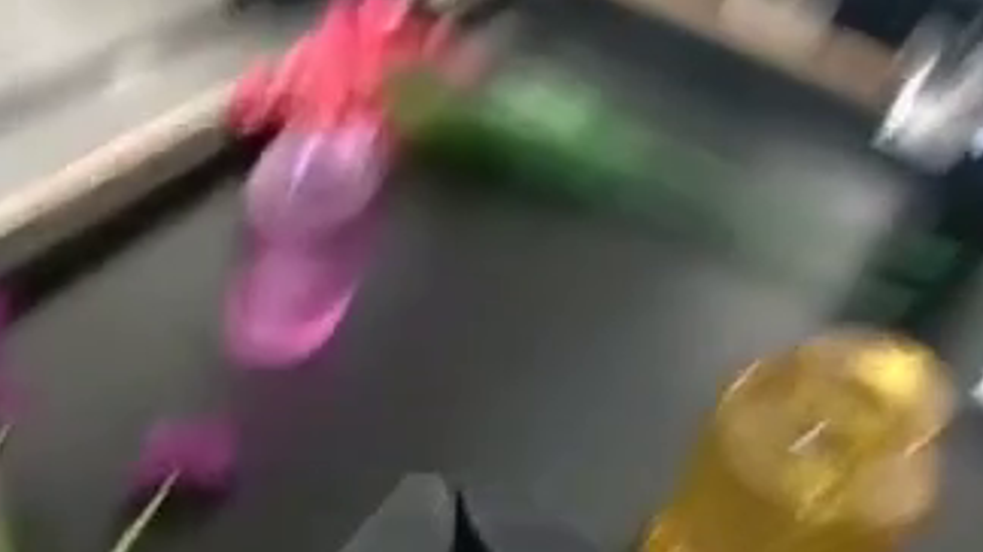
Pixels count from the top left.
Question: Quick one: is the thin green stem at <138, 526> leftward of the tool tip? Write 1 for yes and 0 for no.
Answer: 1

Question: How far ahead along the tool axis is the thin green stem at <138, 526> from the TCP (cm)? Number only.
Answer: 17.9

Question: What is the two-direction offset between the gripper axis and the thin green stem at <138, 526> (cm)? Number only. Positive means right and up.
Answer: (-8.4, -10.7)

